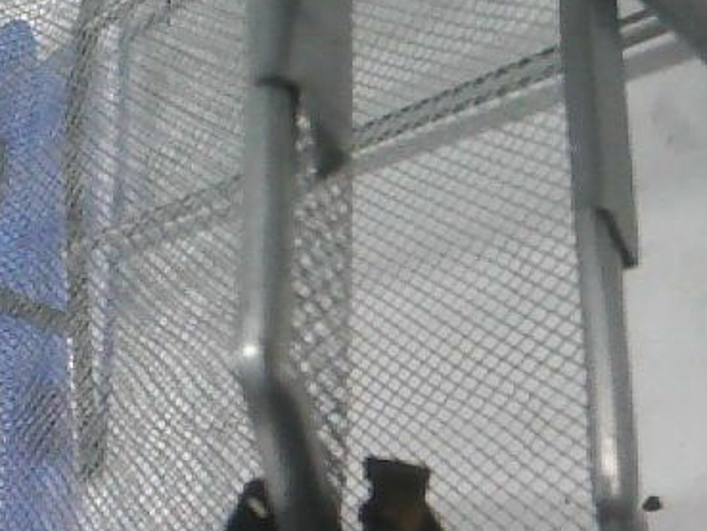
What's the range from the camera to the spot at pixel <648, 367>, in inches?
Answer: about 8.4 inches
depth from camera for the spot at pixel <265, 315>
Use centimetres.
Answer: about 8.5 centimetres
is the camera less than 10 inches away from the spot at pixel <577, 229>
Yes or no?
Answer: yes
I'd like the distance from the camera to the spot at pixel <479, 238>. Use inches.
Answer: about 9.8 inches
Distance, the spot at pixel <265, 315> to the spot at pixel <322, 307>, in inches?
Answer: about 0.5 inches
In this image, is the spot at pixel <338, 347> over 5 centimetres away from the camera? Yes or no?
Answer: yes
